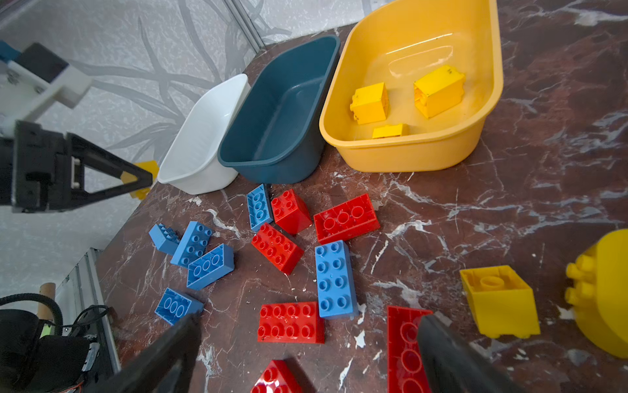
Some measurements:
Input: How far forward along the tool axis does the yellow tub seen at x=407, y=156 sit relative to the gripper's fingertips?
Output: About 14.4 centimetres.
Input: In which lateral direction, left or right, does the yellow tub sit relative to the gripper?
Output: Right.
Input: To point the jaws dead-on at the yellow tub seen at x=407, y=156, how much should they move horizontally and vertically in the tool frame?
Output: Right: 10.1 centimetres / up: 2.5 centimetres.
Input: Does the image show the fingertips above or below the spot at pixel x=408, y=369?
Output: Above.
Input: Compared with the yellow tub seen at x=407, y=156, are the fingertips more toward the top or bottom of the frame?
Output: Bottom.
